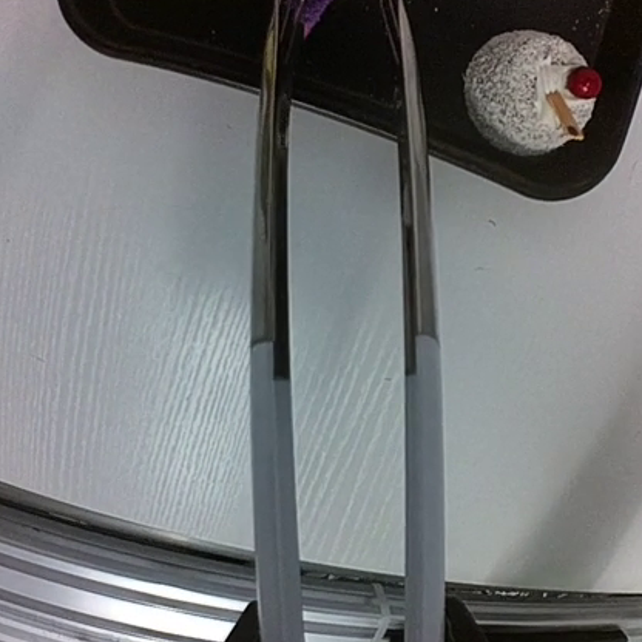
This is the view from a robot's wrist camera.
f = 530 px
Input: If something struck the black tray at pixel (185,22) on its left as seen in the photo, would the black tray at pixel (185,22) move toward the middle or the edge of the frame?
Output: The middle
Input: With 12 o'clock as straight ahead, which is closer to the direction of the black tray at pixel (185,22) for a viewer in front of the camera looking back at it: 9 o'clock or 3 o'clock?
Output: 3 o'clock
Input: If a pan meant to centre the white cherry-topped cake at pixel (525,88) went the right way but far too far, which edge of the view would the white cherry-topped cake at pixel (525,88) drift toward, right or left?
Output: Left
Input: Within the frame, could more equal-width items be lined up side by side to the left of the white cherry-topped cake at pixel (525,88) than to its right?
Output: Yes
